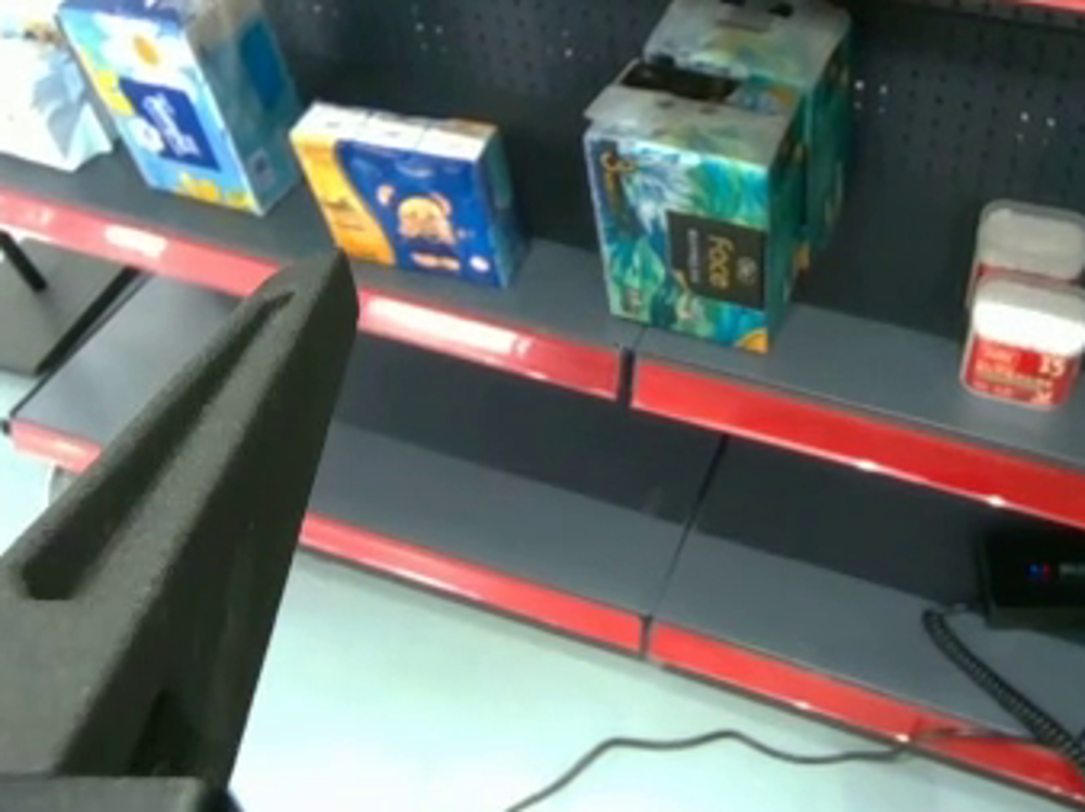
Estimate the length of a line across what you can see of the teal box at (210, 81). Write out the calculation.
Physical span ≈ 15.3 cm
Opposite edges: (118, 127), (279, 47)
Span in the image = sqrt((279 - 118)^2 + (127 - 47)^2) = 180 px
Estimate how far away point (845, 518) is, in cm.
108.7
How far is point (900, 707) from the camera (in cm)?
98.1
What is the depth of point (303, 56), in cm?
106.4
